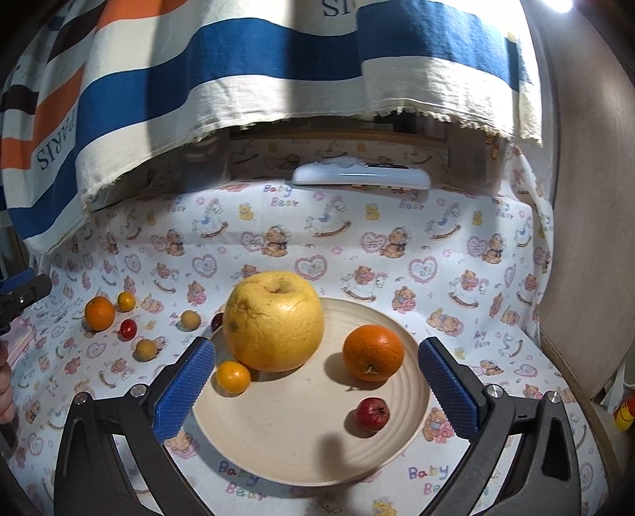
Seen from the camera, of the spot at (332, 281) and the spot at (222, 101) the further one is the spot at (332, 281).
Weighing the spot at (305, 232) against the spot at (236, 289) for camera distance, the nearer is the spot at (236, 289).
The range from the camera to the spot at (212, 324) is 24.1 centimeters.
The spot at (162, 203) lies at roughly 24.7 centimeters from the camera.
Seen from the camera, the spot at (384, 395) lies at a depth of 17.5 centimeters.
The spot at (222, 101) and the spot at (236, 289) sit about 15.7 centimeters from each other.
